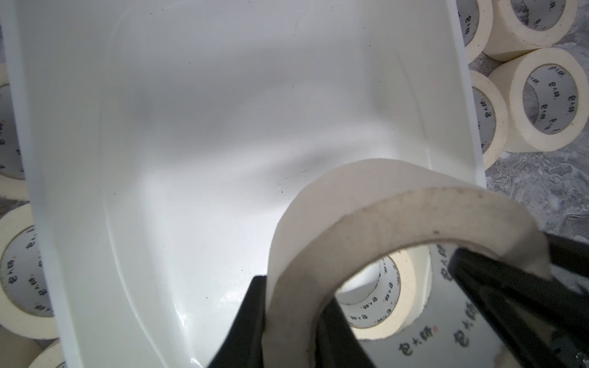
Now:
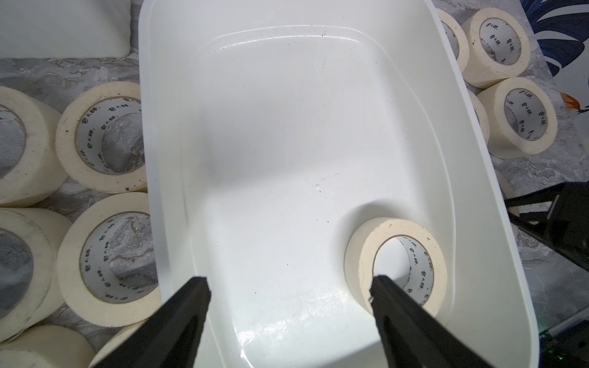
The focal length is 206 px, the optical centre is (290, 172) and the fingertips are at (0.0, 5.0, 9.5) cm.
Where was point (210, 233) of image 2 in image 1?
[153, 236]
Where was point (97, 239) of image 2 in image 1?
[21, 247]
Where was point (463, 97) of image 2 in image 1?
[462, 78]
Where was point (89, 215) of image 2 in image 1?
[2, 226]
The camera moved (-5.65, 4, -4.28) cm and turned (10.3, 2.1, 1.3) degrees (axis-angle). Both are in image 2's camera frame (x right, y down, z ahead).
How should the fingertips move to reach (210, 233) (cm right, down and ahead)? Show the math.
Match in image 1: (153, 236)
Lens distortion: small
With the camera's turn undone = (153, 236) rotated by (-10.3, -2.1, -1.3) degrees = (132, 286)
Shift in x = 132 − 210 = -78 px
Pixels from centre = 132 − 290 = -158 px
Depth = (focal length × move right − pixels from centre × move ahead) ÷ shift = (206 × (-5.65) − (-158) × (-4.28)) ÷ (-78) = (-1163.9 − 676.24) ÷ (-78) = -1840.14 ÷ (-78) = 23.6 cm
Right of the camera ≈ -9.1 cm
Down from the camera ≈ 6.5 cm
From the fingertips = (right, down, depth) − fingertips = (-9.1, 6.5, 23.6) − (0.0, 5.0, 9.5) = (-9.1, 1.5, 14.1) cm
Would the fingertips close on that exact spot? no
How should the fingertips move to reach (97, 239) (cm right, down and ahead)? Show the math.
Match in image 1: (21, 247)
Lens distortion: small
With the camera's turn undone = (21, 247) rotated by (-10.3, -2.1, -1.3) degrees = (-26, 305)
Shift in x = -26 − 97 = -123 px
Pixels from centre = -26 − 290 = -316 px
Depth = (focal length × move right − pixels from centre × move ahead) ÷ shift = (206 × (-5.65) − (-316) × (-4.28)) ÷ (-123) = (-1163.9 − 1352.48) ÷ (-123) = -2516.38 ÷ (-123) = 20.5 cm
Right of the camera ≈ -19.2 cm
Down from the camera ≈ 6.2 cm
From the fingertips = (right, down, depth) − fingertips = (-19.2, 6.2, 20.5) − (0.0, 5.0, 9.5) = (-19.2, 1.2, 11.0) cm
Would the fingertips close on that exact spot? no
